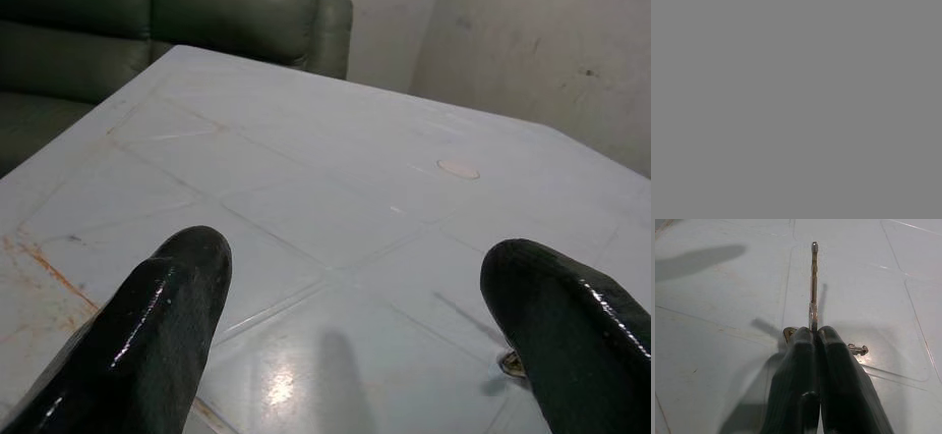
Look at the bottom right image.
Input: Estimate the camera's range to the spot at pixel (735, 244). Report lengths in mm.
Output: approximately 153 millimetres
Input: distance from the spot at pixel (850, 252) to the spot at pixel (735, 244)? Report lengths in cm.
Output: approximately 10.5 centimetres
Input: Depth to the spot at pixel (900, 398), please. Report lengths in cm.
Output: approximately 10.9 centimetres
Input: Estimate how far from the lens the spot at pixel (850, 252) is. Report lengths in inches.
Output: approximately 6.9 inches
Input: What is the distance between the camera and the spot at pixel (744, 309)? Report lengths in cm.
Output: approximately 12.3 centimetres
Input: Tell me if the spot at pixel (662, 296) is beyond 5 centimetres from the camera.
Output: yes
